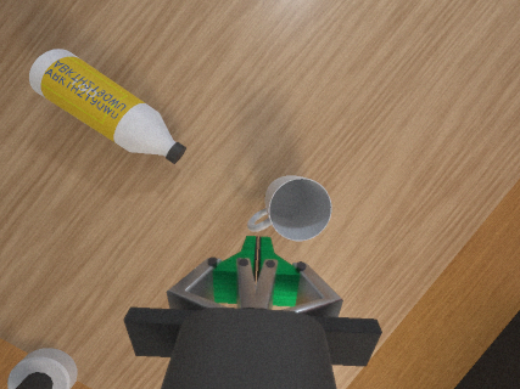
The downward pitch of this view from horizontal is 80°.
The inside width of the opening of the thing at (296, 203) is 3.1 inches.
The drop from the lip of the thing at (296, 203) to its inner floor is 3.6 inches.
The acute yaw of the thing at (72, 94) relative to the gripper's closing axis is 32°.
